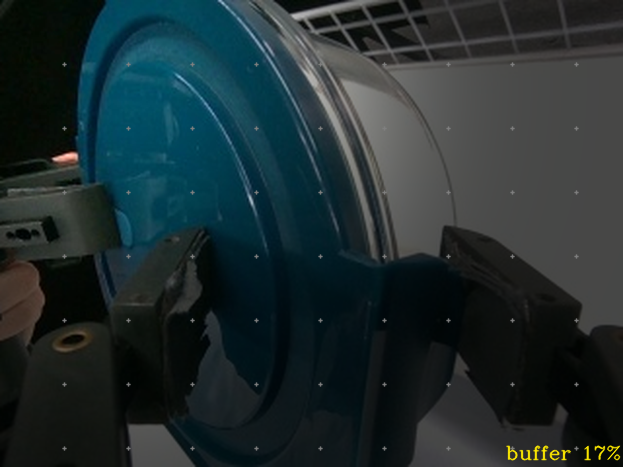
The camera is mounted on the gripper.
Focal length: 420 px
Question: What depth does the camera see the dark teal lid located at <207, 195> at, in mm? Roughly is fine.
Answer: About 96 millimeters

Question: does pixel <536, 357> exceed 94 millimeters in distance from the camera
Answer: No

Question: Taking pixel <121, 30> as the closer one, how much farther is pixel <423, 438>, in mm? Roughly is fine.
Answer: About 245 millimeters

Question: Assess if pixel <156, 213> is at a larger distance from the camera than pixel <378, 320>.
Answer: Yes

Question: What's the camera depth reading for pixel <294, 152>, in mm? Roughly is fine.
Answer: About 72 millimeters

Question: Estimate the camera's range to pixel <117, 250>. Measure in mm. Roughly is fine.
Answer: About 178 millimeters

